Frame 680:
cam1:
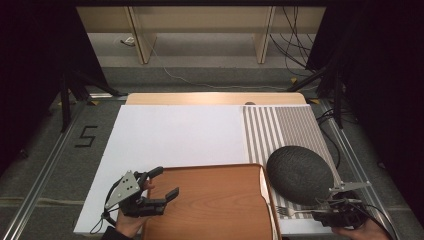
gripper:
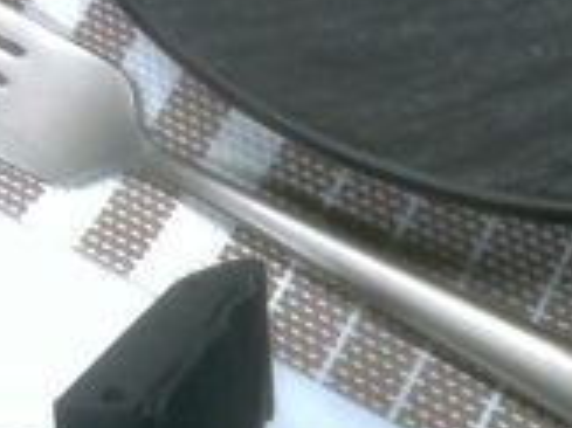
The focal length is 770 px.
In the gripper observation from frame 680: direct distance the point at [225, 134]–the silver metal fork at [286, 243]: 2 cm
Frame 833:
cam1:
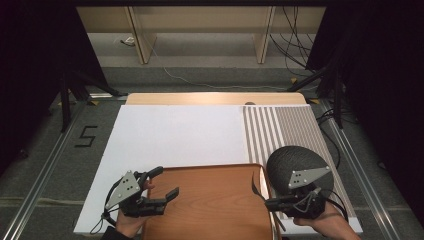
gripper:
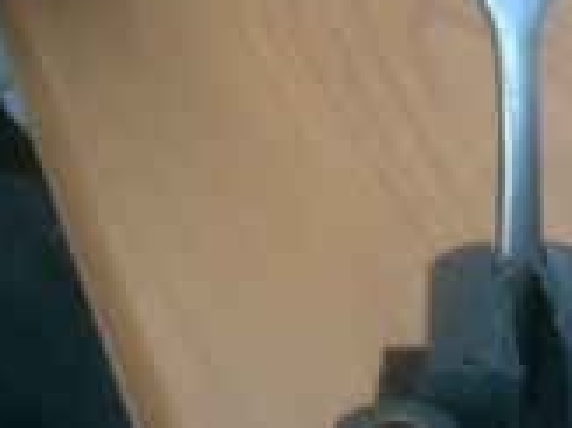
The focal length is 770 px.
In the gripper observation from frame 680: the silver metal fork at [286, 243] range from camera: 13 cm
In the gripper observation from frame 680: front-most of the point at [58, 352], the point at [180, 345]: the point at [180, 345]
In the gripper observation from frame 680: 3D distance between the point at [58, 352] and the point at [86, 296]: 1 cm
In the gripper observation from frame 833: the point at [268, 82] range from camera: 28 cm
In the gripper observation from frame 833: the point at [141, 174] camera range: 29 cm
